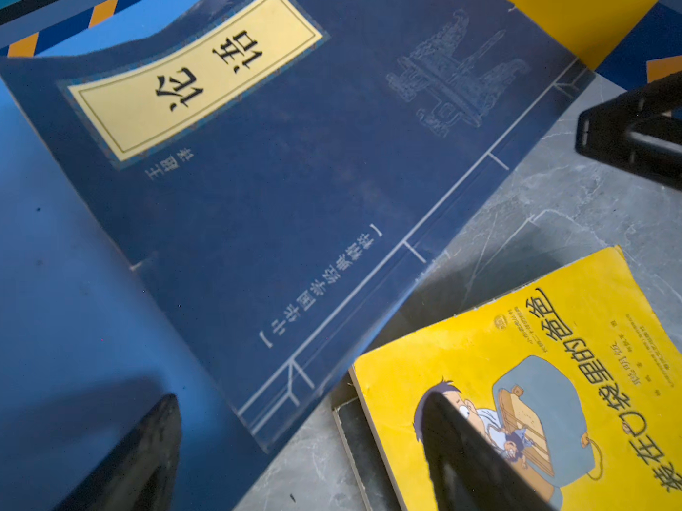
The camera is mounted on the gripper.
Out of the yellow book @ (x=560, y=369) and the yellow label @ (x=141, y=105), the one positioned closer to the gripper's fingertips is the yellow label.
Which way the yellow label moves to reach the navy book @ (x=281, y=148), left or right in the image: right.
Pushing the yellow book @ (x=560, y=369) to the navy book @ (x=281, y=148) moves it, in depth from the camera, closer
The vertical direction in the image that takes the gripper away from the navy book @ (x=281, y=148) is down.
